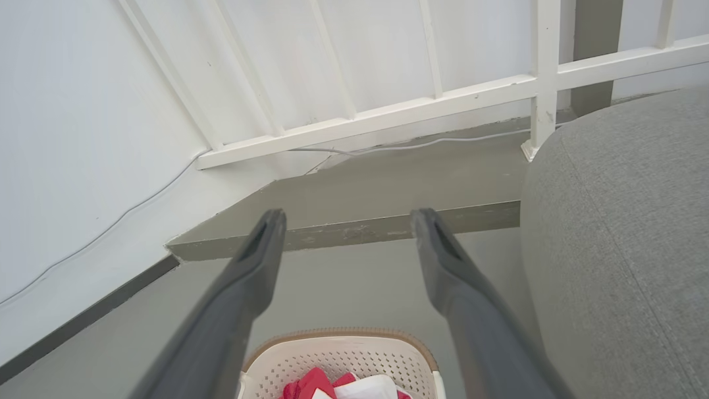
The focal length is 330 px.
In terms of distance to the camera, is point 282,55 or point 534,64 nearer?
point 534,64

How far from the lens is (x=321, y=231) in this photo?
31.06 inches

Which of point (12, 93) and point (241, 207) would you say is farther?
point (241, 207)

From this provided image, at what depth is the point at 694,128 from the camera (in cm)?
28.5

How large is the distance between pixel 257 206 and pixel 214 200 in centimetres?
13.9

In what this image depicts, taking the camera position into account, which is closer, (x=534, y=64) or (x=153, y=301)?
(x=534, y=64)

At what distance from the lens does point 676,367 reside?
0.619 ft

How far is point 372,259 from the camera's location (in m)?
0.739

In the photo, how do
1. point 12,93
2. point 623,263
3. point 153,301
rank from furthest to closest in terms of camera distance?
1. point 153,301
2. point 12,93
3. point 623,263

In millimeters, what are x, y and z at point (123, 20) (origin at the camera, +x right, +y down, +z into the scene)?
(-519, -405, 679)

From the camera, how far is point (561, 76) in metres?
0.626

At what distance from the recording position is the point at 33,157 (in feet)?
2.209

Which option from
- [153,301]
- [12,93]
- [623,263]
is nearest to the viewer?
[623,263]

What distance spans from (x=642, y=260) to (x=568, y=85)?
521mm

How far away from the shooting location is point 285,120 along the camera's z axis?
99.7 centimetres

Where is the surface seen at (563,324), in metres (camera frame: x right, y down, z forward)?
(0.194, 0.115, 0.305)

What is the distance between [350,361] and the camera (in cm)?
49.9

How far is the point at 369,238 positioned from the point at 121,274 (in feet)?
2.375

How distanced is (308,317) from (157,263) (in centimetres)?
55.9

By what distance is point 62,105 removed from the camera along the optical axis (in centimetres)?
67.2

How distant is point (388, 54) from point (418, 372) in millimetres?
759

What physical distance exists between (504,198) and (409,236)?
8.42 inches

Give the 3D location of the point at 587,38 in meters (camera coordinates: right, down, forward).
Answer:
(0.560, -0.386, 0.772)
